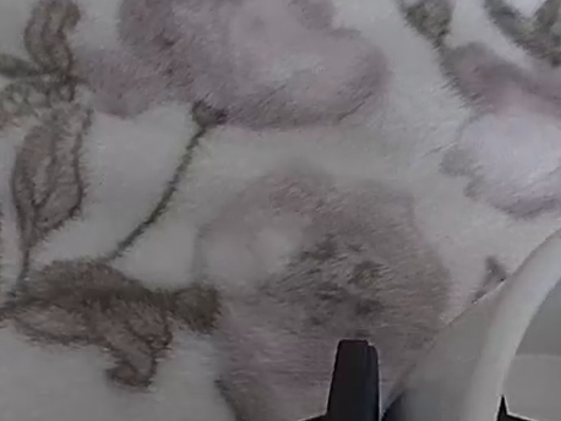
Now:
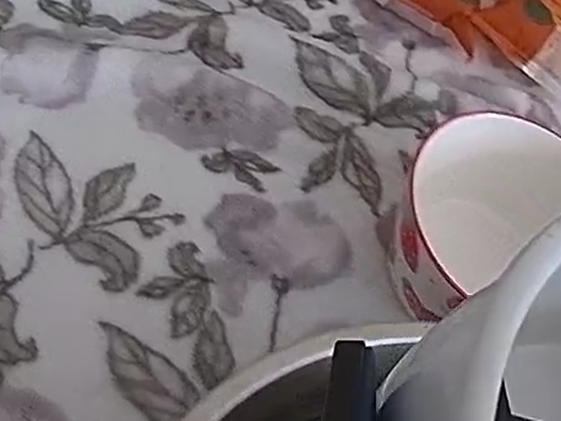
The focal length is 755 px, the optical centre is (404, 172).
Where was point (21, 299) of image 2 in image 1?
out of view
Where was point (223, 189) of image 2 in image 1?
out of view
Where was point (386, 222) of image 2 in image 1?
out of view
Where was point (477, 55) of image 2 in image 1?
out of view
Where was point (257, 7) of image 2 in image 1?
out of view
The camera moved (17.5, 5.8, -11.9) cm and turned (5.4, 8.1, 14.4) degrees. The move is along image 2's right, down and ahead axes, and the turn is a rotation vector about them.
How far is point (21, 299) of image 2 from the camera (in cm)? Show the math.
Match in image 1: out of view, so can't triangulate
Estimated depth ≈ 27.7 cm
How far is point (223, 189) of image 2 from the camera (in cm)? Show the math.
Match in image 1: out of view, so can't triangulate
Estimated depth ≈ 34.6 cm
